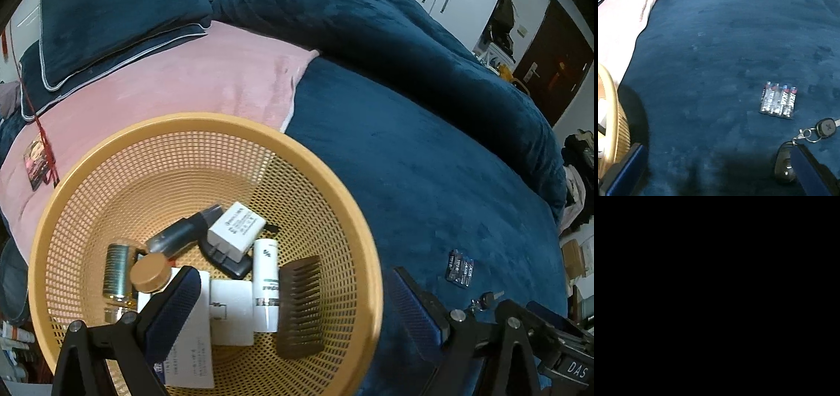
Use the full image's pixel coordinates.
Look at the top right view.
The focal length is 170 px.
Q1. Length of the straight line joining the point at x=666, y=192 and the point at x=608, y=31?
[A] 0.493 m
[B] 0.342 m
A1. [A]

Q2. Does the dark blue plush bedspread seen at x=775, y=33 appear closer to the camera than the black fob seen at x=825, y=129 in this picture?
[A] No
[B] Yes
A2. [A]

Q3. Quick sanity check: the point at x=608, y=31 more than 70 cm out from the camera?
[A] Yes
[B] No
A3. [B]

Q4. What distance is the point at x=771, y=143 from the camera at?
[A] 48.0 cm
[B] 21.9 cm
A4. [B]

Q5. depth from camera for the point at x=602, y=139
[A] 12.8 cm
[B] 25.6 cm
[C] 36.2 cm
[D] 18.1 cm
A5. [B]

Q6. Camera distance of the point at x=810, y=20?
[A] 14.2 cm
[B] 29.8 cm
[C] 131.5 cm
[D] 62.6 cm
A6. [B]

